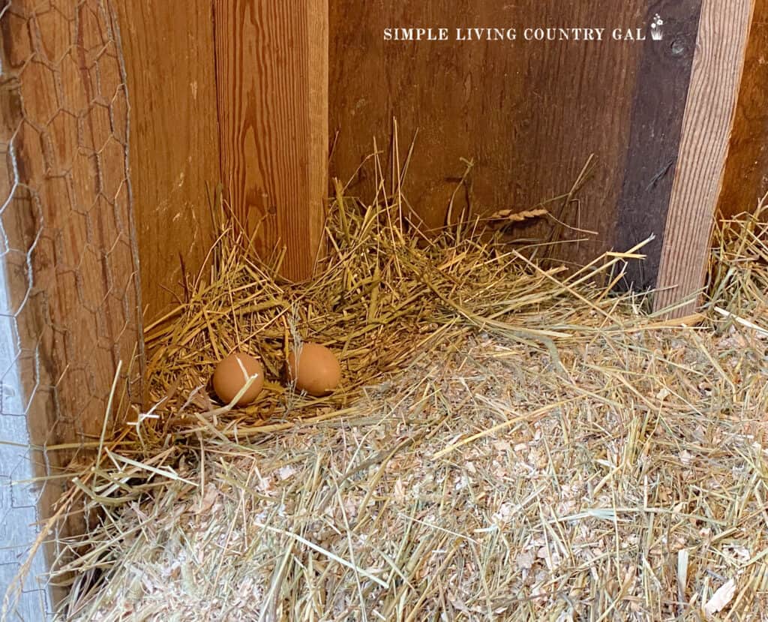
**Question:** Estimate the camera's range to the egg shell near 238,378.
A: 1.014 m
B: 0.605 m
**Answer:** A

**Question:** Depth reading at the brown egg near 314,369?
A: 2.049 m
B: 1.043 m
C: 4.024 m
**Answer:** B

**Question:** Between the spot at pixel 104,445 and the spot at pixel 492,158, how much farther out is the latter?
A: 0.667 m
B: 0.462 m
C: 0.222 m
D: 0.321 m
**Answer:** D

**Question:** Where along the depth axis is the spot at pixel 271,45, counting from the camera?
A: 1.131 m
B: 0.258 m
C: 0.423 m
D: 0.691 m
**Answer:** A

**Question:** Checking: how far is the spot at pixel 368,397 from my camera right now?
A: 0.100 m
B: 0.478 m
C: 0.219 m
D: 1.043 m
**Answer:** D

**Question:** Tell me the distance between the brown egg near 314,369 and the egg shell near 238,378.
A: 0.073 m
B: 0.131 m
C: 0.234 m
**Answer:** A

